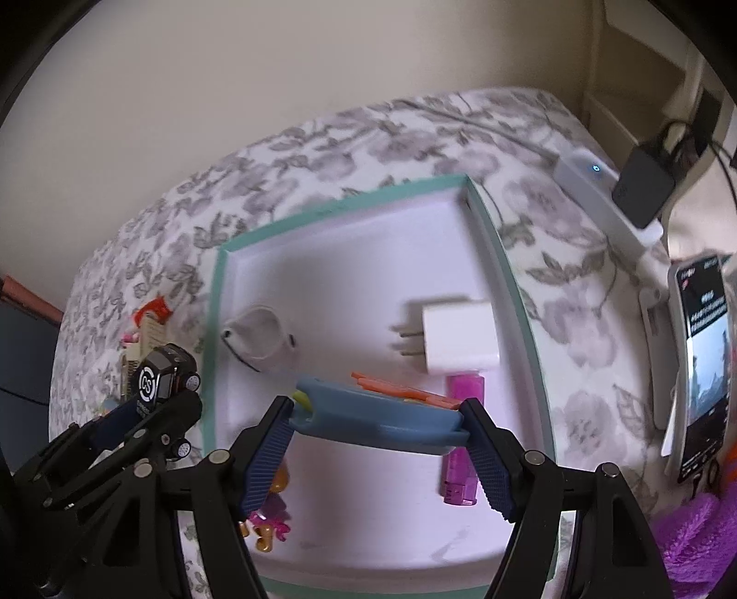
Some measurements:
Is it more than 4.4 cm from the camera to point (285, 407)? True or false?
True.
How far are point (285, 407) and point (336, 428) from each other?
About 2.1 cm.
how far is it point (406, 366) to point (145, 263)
About 42.8 cm.
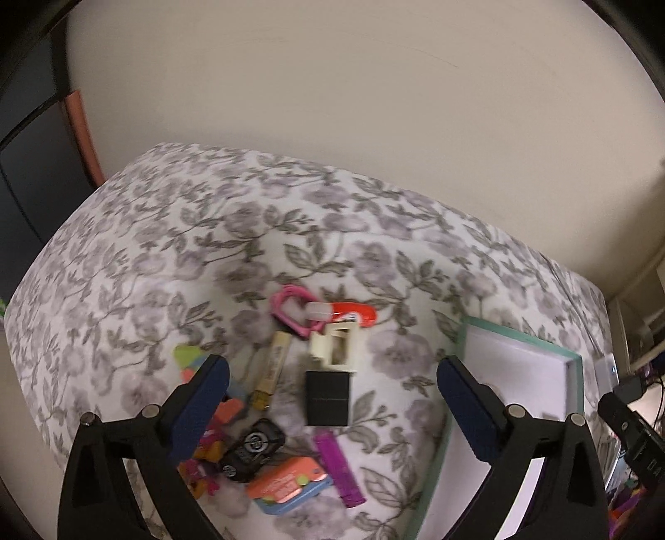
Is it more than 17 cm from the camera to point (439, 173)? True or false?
True.
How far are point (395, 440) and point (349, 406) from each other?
About 6.6 cm.
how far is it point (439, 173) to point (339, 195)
About 18.9 cm.
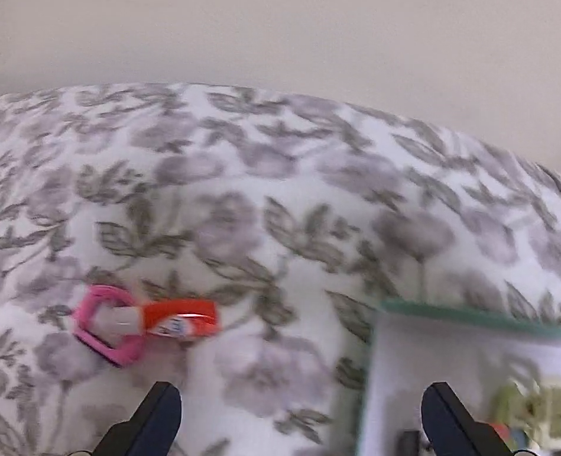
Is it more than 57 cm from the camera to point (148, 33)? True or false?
False.
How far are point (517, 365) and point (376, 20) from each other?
About 35.0 cm.
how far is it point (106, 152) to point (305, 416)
About 32.9 cm.
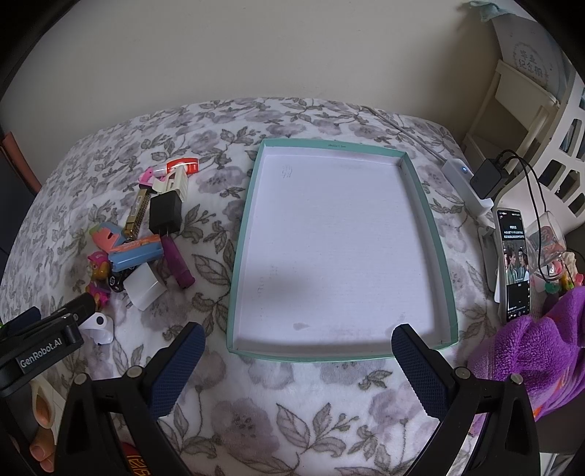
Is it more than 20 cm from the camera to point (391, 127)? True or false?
True.
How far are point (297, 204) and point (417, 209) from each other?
About 17.1 cm.
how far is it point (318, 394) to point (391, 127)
About 49.3 cm.
